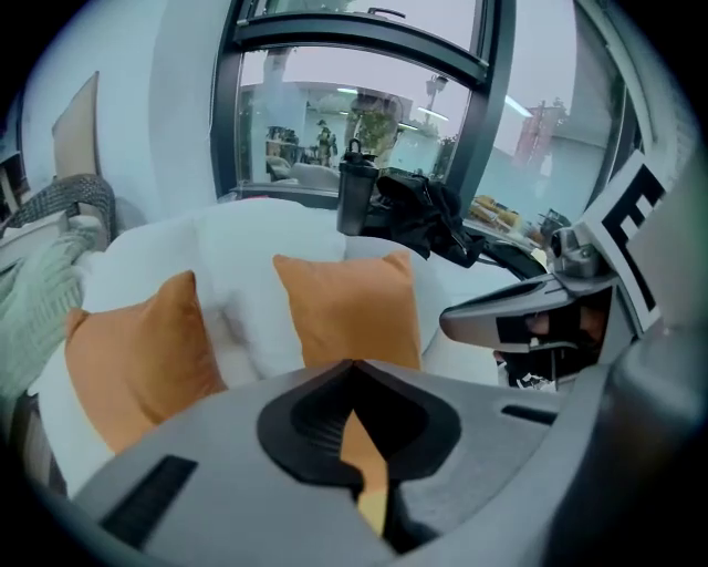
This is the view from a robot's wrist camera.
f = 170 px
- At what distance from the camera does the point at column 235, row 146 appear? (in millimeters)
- Approx. 466mm
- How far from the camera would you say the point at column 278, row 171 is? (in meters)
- Approx. 1.004m
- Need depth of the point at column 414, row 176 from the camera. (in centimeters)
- Approx. 44.7cm
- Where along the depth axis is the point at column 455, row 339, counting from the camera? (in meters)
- Approx. 0.123m
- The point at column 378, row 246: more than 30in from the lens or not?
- Nope
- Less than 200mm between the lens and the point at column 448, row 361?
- Nope
